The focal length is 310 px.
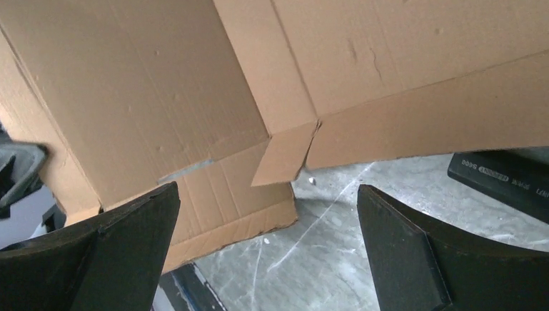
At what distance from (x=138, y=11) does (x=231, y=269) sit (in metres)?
0.29

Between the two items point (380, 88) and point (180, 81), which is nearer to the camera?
point (380, 88)

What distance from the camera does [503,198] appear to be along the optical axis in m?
0.16

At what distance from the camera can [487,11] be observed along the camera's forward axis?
16.2 centimetres

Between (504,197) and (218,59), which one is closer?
(504,197)

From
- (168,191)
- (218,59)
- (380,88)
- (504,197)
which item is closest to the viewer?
(168,191)

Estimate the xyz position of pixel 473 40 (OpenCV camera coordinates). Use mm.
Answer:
(111, -64, 168)

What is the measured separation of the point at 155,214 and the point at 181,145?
0.18 metres

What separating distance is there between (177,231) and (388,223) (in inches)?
9.71

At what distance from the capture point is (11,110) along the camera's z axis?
0.959ft

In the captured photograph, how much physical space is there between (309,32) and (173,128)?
151 mm

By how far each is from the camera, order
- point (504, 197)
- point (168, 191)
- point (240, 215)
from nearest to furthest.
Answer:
point (168, 191) → point (504, 197) → point (240, 215)

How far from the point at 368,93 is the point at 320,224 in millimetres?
117

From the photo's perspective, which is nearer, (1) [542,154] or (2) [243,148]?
(1) [542,154]

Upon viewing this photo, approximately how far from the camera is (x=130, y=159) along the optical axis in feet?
0.97

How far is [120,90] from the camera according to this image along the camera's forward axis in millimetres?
281

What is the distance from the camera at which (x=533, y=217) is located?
156 mm

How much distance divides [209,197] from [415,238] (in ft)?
0.78

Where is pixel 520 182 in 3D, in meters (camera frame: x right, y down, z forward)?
(0.121, 0.013, 0.149)

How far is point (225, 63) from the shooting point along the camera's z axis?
0.28 m

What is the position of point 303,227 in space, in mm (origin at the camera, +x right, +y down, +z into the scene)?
(26, 65, 282)

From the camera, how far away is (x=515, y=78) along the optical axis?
14.9 cm

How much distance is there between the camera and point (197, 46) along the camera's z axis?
0.28 meters
